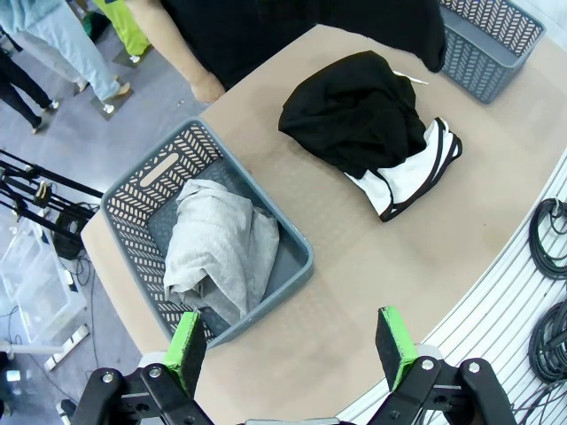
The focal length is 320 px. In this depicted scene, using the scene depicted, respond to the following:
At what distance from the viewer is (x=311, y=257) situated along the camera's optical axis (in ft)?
1.259

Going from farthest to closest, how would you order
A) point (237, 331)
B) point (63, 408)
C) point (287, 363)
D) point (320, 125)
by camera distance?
1. point (63, 408)
2. point (320, 125)
3. point (287, 363)
4. point (237, 331)

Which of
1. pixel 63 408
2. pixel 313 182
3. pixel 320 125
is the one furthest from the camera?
pixel 63 408

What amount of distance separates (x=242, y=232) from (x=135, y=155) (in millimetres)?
1620

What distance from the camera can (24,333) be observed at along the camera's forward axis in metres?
1.610

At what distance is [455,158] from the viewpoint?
1.645 ft

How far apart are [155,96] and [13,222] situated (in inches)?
62.18

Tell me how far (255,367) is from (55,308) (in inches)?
70.74

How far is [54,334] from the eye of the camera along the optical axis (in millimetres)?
1522

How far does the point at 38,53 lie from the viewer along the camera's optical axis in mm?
1635

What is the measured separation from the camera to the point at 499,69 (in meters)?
0.414

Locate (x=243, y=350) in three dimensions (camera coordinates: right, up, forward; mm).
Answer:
(-65, -222, 485)

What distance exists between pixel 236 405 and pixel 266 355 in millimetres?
104

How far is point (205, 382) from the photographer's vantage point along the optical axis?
48.0 centimetres

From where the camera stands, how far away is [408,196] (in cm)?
48.2

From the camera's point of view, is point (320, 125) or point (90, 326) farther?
point (90, 326)

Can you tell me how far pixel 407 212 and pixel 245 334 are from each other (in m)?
0.328

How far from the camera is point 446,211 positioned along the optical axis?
482mm

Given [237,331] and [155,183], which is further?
[155,183]

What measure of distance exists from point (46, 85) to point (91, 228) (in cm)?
294.0

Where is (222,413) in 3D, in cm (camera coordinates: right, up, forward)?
(-10.1, -33.5, 45.8)

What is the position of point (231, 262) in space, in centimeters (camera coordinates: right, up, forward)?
(-6.9, -6.6, 42.4)

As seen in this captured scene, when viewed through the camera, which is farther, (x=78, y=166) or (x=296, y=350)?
(x=78, y=166)
